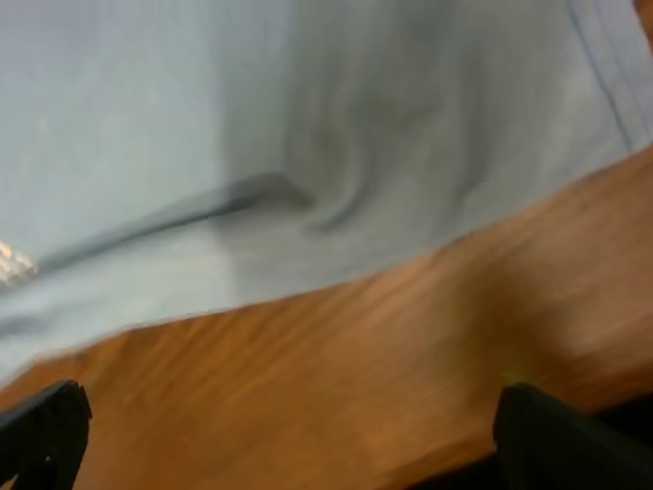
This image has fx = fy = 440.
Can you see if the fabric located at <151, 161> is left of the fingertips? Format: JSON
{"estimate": true}
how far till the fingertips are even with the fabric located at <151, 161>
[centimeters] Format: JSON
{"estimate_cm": 10.2}
